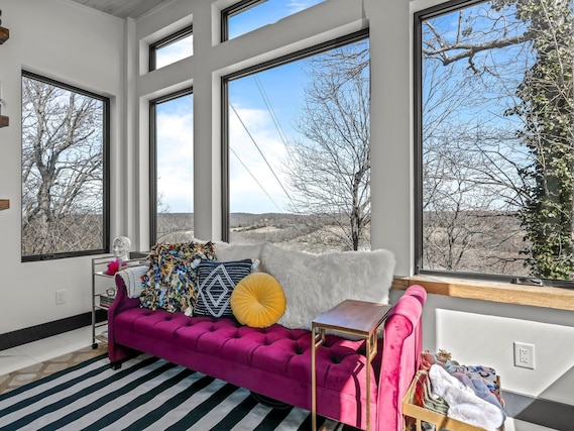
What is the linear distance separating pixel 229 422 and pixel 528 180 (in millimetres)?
2148

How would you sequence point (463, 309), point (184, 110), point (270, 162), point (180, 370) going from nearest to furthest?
point (463, 309) < point (180, 370) < point (270, 162) < point (184, 110)

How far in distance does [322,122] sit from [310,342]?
1.66 meters

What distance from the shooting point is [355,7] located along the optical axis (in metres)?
2.41

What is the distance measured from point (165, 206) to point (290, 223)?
1.58 meters

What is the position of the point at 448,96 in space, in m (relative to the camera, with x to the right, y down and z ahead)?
(1.03, -0.77, 2.27)

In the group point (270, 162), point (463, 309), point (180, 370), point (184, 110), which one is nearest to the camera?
point (463, 309)

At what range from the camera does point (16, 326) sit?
9.53 feet

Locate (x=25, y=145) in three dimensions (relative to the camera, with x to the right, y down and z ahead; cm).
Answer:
(-239, -64, 307)

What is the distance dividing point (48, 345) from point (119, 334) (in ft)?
3.28

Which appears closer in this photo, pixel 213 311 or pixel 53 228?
pixel 213 311

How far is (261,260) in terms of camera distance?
8.06 feet

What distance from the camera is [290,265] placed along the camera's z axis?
228cm

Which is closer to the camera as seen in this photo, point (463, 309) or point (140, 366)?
point (463, 309)

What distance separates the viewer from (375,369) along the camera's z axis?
1.64m

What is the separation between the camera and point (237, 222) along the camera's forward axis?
3239 millimetres

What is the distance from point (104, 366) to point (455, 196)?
2712 millimetres

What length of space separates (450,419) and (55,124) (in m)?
3.88

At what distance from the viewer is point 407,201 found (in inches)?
88.3

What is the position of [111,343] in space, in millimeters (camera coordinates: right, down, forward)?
(-1270, 925, 2454)

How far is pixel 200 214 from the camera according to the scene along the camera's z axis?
3.27m

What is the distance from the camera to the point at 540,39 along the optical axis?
2010 millimetres

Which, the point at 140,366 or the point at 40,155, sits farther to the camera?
the point at 40,155
